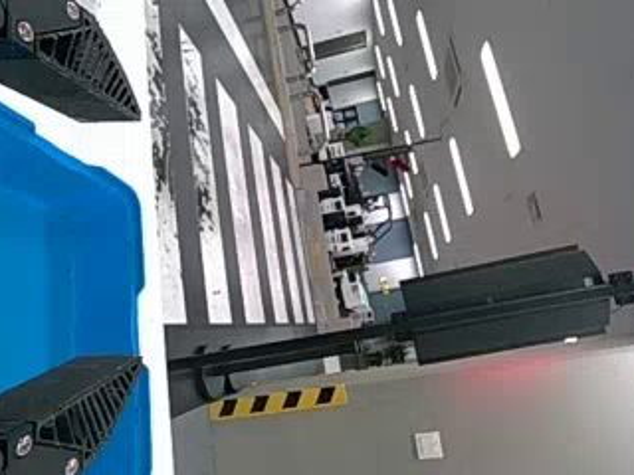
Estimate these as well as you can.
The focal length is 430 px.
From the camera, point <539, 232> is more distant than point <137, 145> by 3.6 m.
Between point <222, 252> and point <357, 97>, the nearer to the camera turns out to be point <222, 252>.
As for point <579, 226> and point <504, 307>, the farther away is point <579, 226>.
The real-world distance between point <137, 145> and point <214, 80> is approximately 3.4 m.
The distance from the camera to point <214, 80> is 3.8 m.
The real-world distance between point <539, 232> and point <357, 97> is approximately 4.8 m.
